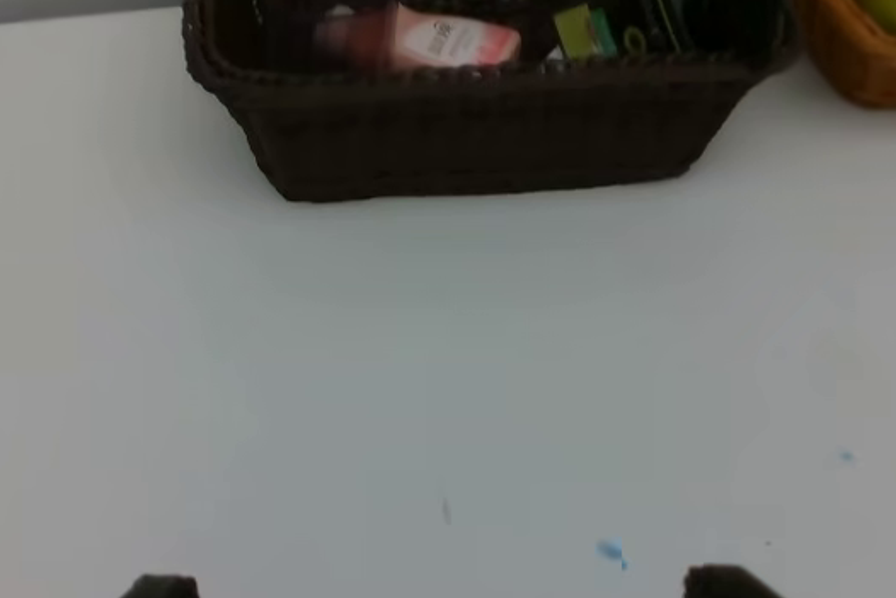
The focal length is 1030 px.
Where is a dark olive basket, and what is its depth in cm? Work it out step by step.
Pixel: (481, 123)
Edges: (188, 69), (779, 69)
Span in pixels = 779 - 188 = 591 px
Real span ~ 27.3 cm
Distance from the camera = focal length * real span / span in pixels = 1030 * 27.3 / 591 = 47.6 cm
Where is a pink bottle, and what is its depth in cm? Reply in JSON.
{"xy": [414, 38], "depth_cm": 58.0}
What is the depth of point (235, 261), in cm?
53.7
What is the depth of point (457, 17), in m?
0.591
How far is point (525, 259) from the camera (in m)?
0.542
